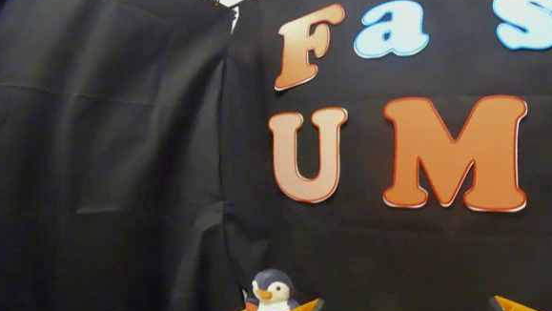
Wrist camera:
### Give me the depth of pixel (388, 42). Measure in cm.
The camera is 82.7 cm from pixel (388, 42).

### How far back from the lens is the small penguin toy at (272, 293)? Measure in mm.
682 mm or so.

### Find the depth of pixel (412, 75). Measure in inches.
Estimated at 30.1 in.

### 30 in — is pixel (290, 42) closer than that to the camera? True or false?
False.

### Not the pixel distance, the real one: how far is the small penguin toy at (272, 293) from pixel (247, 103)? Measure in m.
Around 0.800 m, point to point.

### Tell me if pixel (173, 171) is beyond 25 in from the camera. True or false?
True.

